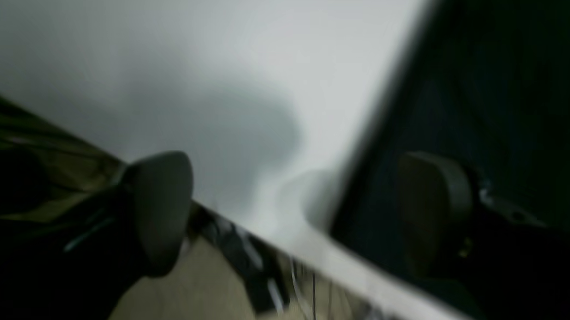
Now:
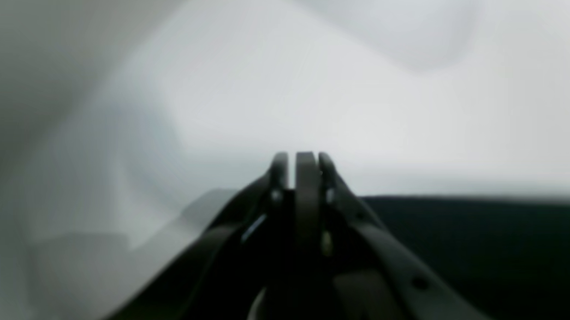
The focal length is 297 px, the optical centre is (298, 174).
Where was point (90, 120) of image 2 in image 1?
out of view
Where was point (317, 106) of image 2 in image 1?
out of view
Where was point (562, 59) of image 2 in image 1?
out of view
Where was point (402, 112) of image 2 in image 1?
out of view
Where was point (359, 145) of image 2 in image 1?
out of view
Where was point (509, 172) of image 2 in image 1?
out of view
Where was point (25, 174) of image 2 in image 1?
out of view
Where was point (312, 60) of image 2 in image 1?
out of view
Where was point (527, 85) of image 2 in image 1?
out of view
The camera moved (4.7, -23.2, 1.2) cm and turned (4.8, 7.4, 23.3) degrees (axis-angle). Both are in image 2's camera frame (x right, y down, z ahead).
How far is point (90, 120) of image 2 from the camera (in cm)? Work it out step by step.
In image 1: out of view, so can't triangulate
Depth by eye ≈ 18.5 cm
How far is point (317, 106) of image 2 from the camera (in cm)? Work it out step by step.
In image 1: out of view, so can't triangulate
Depth by eye ≈ 19.7 cm
